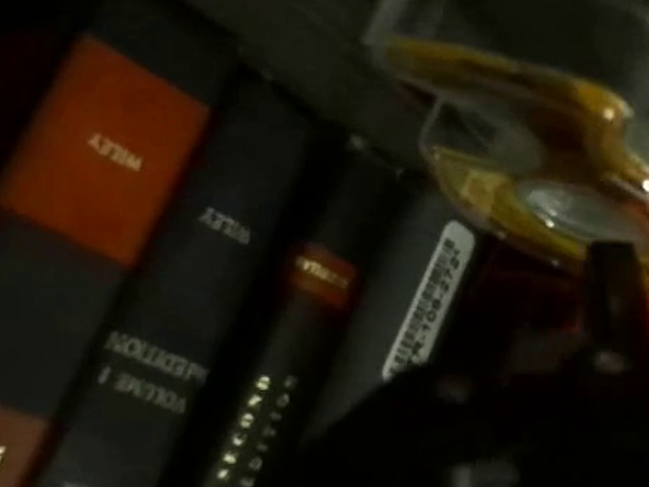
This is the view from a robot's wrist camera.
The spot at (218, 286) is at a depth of 23.8 cm.
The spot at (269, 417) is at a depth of 24.1 cm.
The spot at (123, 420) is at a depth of 22.7 cm.
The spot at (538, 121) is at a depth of 14.9 cm.
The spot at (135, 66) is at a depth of 21.9 cm.
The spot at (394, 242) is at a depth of 25.5 cm.
